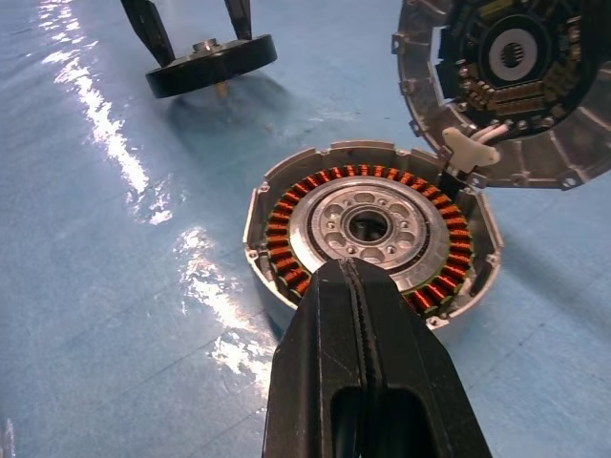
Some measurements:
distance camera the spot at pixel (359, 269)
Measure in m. I'd say 0.091 m.
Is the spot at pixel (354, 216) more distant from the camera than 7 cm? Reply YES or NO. YES.
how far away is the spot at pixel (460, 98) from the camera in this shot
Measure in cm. Roughly 14.9 cm.
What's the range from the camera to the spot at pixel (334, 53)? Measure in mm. Looks like 306 mm.
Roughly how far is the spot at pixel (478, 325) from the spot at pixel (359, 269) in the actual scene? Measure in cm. That's roughly 8.9 cm.
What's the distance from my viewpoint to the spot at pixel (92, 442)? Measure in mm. Maybe 131 mm.
